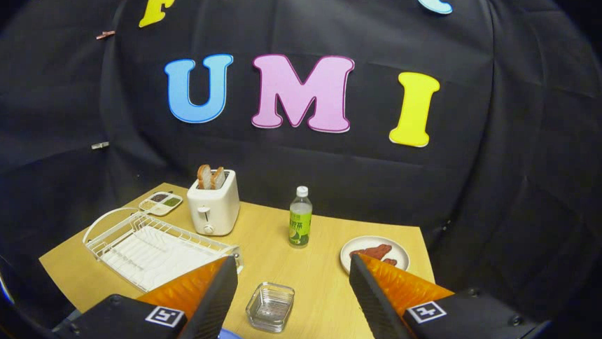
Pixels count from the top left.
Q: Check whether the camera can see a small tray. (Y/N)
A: Y
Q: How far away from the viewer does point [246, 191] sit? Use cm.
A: 94.2 cm
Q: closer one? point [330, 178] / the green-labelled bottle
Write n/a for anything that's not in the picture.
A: the green-labelled bottle
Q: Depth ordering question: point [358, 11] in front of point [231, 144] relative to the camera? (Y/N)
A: Y
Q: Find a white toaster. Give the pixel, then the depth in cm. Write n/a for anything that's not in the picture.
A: [214, 204], 60.9 cm
